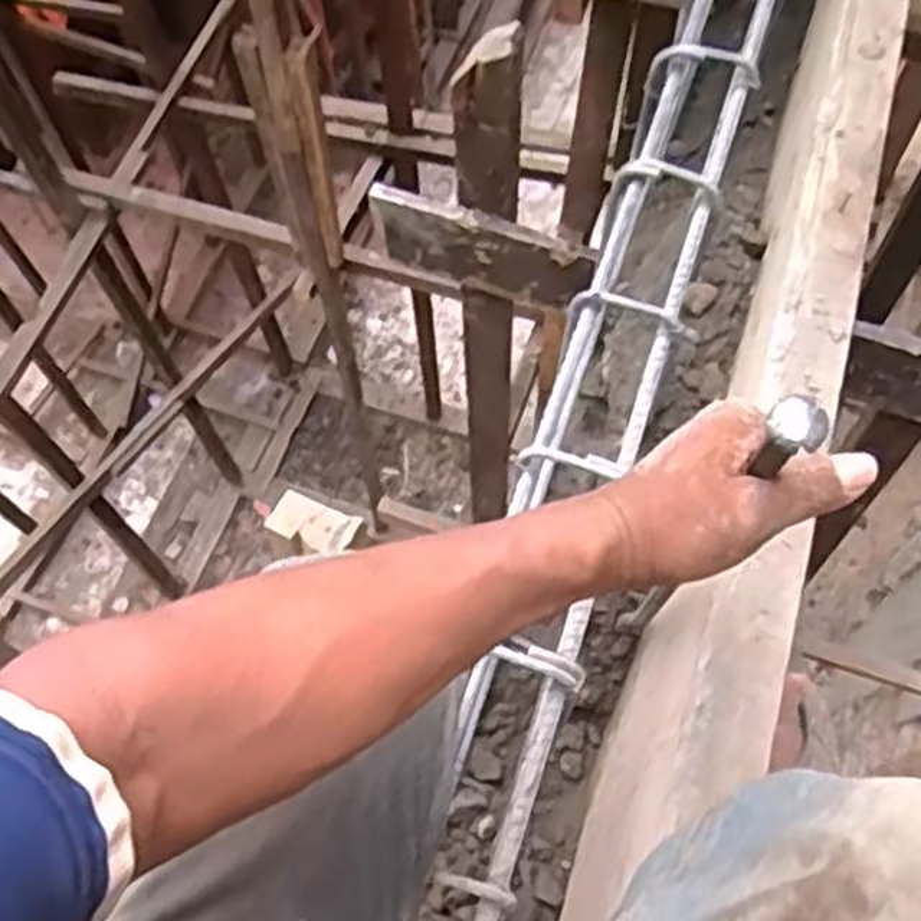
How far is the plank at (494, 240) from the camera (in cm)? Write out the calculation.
Opposite edges: (369, 201), (591, 279)
Physical span ≈ 32.0 cm
Apparent span = √((591 − 369)² + (279 − 201)²) = 235 px
Focal length ≈ 980 px
Distance = focal length × physical span / apparent span = 980 × 32.0 / 235 = 133.4 cm
